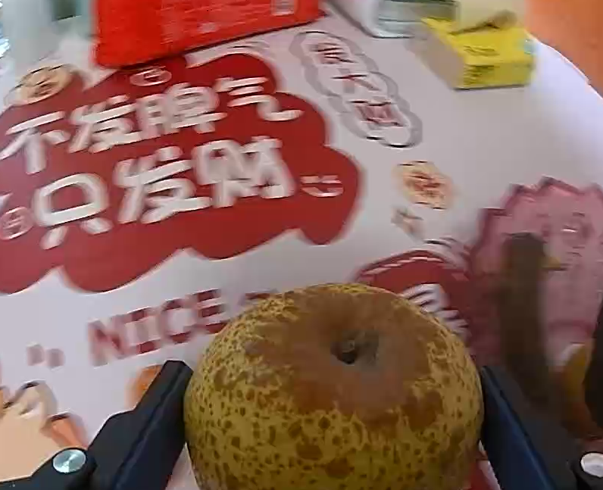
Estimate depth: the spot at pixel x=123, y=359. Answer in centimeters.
Approx. 26.9 cm.
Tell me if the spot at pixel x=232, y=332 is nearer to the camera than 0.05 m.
No.
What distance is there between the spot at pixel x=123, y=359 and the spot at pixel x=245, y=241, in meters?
Approx. 0.121 m.
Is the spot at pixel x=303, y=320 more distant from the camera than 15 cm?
No.
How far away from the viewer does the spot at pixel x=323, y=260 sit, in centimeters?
Approx. 33.4 cm.
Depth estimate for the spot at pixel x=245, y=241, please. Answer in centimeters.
Approx. 33.4 cm.
